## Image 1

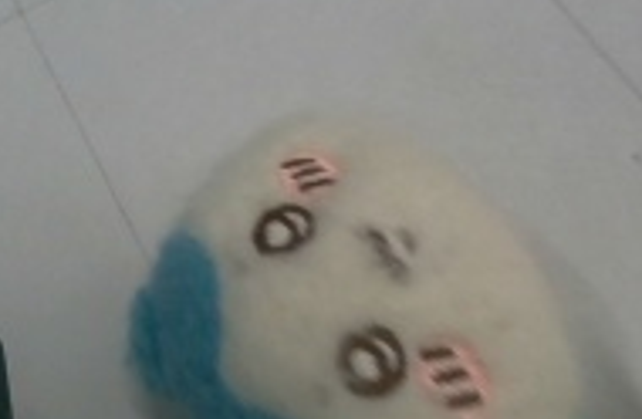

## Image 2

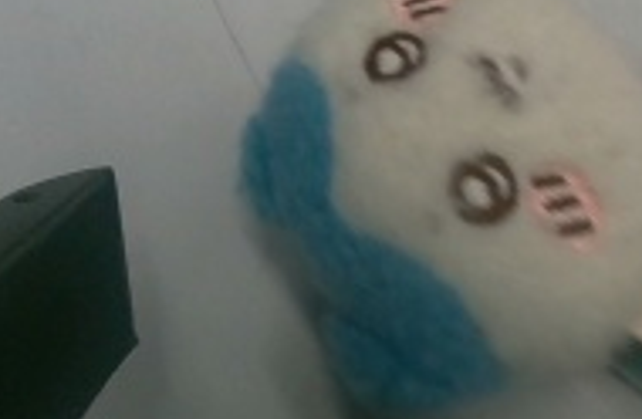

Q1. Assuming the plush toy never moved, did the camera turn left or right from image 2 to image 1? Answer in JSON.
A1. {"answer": "right"}

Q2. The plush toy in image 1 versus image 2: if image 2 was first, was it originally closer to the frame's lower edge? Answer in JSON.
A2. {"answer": "no"}

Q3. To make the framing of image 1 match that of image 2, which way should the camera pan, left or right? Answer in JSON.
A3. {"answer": "left"}

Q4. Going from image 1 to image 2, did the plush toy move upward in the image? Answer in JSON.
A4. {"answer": "yes"}

